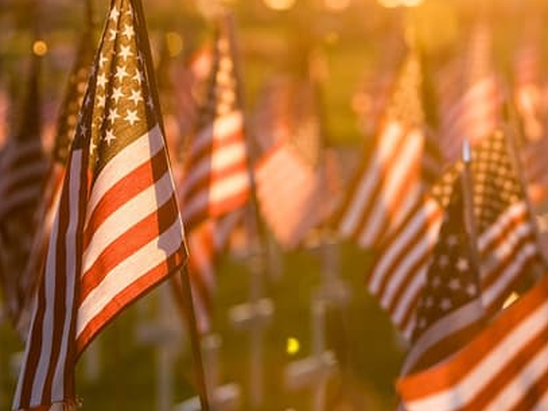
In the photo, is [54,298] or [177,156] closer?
[54,298]

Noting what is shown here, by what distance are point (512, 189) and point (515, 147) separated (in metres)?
0.24

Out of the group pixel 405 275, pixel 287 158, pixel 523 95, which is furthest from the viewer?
pixel 523 95

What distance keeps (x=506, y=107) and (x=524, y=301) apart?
208 cm

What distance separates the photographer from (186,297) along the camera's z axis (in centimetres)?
558

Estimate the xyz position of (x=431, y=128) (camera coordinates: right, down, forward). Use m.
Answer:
(1.18, -0.58, 10.23)

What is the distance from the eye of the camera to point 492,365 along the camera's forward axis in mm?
5486

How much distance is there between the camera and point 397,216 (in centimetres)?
957

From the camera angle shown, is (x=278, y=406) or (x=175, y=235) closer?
(x=175, y=235)

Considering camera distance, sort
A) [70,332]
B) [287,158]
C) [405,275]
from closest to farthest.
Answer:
[70,332] < [405,275] < [287,158]

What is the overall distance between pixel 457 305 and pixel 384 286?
2.35 m

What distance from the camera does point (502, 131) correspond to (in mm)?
6975

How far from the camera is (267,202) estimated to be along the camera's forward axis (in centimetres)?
1178

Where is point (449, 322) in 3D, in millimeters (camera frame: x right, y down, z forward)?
(790, 529, 6145)

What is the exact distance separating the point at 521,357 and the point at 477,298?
734mm

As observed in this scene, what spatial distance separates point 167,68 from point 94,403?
11.9 feet

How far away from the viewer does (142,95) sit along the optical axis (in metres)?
5.61

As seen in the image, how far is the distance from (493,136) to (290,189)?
5028 millimetres

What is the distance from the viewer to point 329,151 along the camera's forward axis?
42.9 feet

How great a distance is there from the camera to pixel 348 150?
26.2 m

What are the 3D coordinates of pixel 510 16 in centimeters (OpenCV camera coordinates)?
(1091, -869, 6250)

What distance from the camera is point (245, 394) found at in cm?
1242

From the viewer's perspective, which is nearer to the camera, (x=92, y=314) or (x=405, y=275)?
(x=92, y=314)
